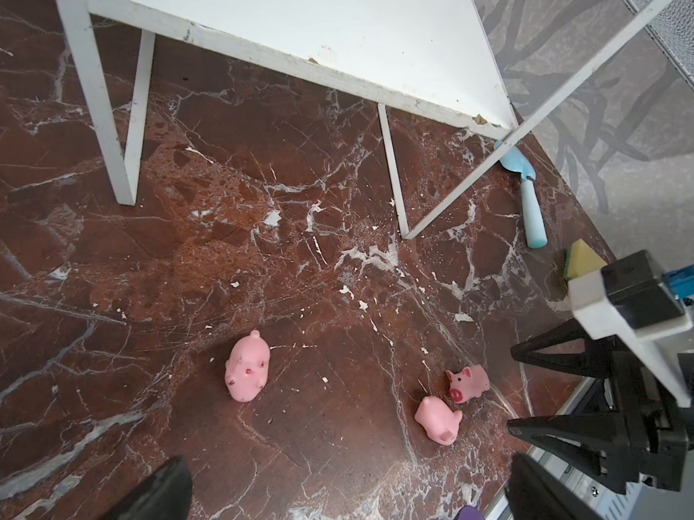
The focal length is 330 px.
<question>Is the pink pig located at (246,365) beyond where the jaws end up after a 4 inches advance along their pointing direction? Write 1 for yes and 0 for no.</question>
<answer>1</answer>
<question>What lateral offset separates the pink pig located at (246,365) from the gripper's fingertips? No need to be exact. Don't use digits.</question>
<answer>Left three inches.</answer>
